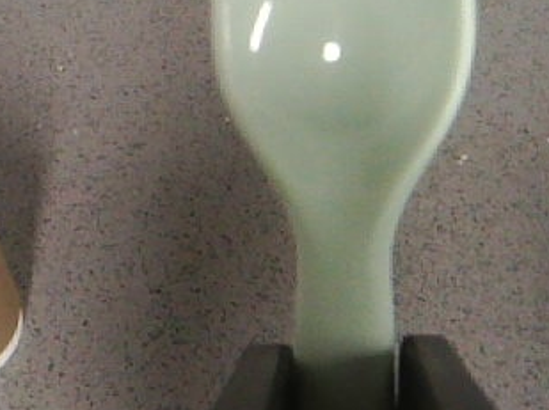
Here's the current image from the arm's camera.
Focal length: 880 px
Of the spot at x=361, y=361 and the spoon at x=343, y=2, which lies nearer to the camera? the spot at x=361, y=361
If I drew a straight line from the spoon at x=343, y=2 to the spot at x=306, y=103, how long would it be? 1.1 inches
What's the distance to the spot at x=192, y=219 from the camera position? 19.1 inches
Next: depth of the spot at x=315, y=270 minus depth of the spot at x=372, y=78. -0.9 inches
